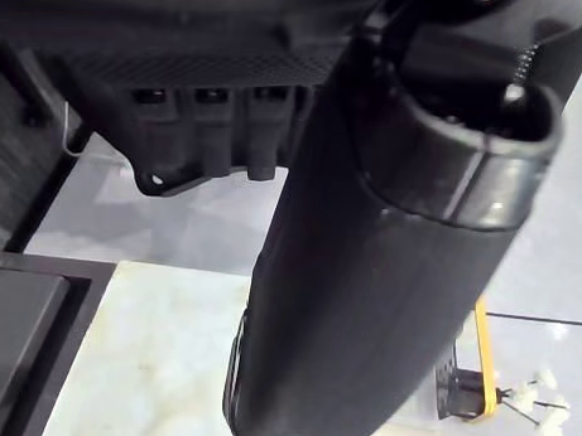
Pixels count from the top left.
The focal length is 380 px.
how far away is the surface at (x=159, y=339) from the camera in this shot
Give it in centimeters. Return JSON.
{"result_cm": 27.0}

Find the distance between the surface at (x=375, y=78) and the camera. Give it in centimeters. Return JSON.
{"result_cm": 5.0}

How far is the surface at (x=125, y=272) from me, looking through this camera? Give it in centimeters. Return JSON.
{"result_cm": 30.1}

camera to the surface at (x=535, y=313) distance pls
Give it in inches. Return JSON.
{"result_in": 29.7}

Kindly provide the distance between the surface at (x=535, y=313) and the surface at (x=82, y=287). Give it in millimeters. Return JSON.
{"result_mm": 782}

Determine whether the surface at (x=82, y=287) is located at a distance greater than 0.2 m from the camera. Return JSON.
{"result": true}

